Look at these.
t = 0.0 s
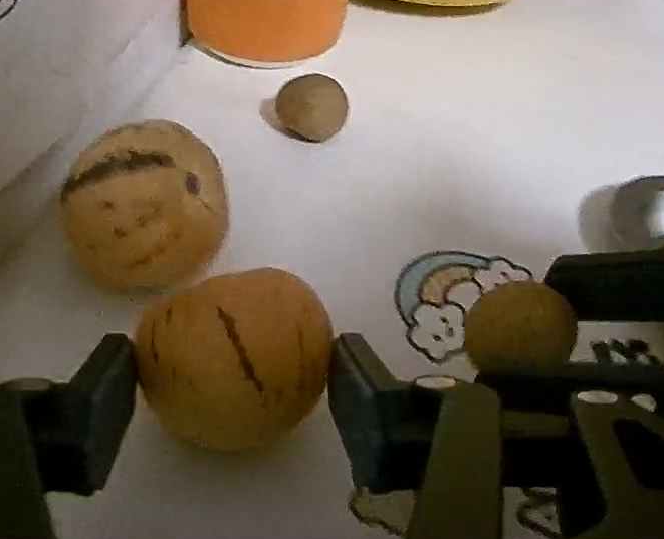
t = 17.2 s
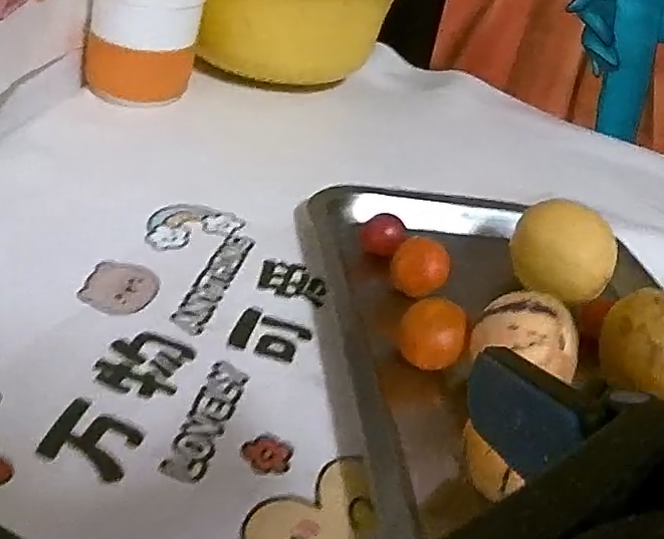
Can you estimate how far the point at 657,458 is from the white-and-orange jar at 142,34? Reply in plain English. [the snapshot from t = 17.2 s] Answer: Around 17.9 inches, point to point.
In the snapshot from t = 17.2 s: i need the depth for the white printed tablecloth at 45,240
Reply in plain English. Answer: It's 13.5 inches away.
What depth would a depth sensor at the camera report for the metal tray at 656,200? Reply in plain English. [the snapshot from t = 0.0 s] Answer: 10.7 inches.
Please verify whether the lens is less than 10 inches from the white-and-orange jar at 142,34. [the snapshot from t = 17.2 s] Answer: No
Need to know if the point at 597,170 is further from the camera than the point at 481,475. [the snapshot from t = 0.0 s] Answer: Yes
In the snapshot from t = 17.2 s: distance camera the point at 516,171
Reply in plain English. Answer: Approximately 22.0 inches.
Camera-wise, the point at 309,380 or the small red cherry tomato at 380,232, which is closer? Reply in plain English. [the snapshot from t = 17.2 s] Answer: Looks like the point at 309,380.
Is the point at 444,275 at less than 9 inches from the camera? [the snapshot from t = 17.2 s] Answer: No
